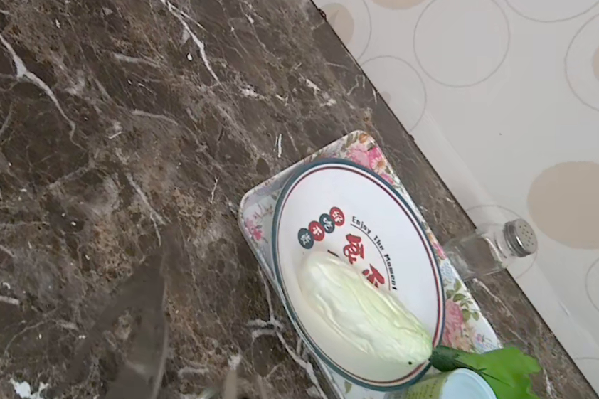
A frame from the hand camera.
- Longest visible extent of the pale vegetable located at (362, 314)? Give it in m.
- Approximately 0.126 m.
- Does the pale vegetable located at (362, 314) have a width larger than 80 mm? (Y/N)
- N
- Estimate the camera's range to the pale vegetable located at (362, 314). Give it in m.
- 0.375 m.
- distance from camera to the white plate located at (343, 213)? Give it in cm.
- Roughly 46.6 cm from the viewpoint.
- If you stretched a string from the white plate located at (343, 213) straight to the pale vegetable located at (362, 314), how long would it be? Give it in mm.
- Around 114 mm, point to point.
